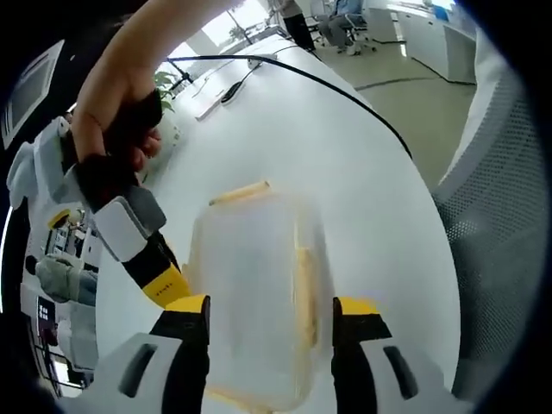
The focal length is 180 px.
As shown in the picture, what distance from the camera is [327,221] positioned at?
0.610ft

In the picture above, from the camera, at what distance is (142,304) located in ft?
0.924

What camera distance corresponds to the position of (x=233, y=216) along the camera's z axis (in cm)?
25.1

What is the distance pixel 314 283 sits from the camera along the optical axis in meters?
0.165

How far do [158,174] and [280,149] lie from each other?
0.449 meters

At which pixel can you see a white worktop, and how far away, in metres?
(345, 164), 0.203 metres

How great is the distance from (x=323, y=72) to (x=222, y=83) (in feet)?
1.799

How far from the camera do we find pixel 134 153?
11.4 cm

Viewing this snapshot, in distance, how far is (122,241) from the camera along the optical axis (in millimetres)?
76

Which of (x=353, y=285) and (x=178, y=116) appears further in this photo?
(x=178, y=116)

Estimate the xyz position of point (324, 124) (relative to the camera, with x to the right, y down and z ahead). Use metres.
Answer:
(0.077, -0.135, 0.246)

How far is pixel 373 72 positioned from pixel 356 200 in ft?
7.304

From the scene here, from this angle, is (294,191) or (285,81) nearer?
(294,191)

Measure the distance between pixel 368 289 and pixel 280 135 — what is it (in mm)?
252

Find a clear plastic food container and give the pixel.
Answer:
(250, 285)

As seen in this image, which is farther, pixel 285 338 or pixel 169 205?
pixel 169 205

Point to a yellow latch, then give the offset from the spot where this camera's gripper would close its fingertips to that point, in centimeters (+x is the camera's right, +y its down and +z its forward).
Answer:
[239, 193], offset (-4.8, -8.0, 14.1)

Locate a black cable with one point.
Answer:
[348, 95]

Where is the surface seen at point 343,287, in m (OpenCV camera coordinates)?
(0.065, 0.069, 0.150)

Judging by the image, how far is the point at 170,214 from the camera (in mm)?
346

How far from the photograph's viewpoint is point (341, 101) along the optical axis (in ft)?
0.832
